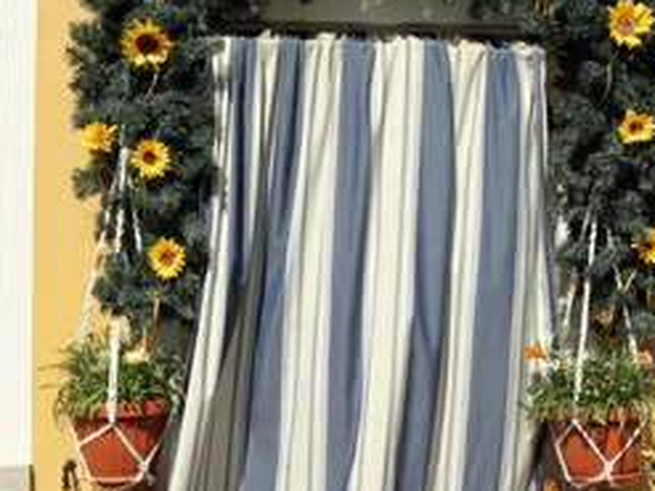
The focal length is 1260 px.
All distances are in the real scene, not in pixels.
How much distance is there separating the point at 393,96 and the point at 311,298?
0.64 m

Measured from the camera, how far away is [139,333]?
356 centimetres

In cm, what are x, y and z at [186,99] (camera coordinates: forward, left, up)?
(352, 39, 40)

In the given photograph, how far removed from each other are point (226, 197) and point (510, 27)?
1036 millimetres

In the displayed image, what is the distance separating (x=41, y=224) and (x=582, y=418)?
1.69 metres

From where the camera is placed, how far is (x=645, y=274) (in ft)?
12.0

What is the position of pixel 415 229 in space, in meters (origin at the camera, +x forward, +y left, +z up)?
(3.66, -0.25, 0.04)

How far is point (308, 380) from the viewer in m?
3.63

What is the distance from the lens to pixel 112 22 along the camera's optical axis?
11.7 feet

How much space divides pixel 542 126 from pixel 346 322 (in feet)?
2.69

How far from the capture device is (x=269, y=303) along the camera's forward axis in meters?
3.65

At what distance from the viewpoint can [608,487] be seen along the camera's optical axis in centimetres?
354

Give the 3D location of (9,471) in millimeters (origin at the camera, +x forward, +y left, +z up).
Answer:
(3714, 939, -666)

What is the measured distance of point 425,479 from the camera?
3.65m

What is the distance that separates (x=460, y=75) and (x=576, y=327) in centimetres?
81

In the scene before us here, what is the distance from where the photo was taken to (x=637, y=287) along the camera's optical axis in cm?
363

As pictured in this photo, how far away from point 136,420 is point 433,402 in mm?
858

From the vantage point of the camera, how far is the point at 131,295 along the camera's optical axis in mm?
3492
